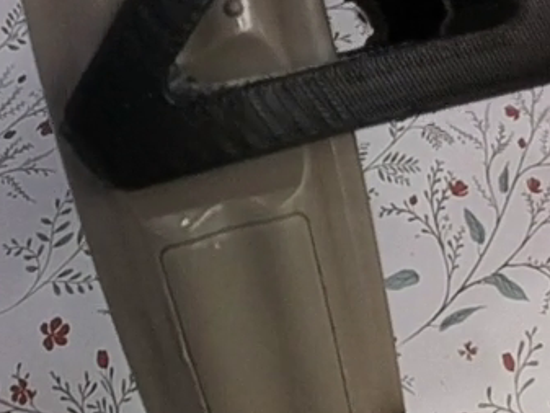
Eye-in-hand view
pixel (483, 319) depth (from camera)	11.6 in
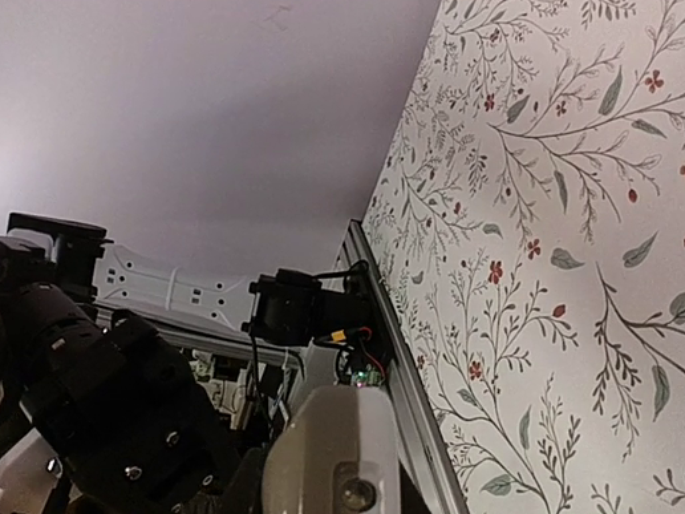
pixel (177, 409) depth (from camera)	6.4 in
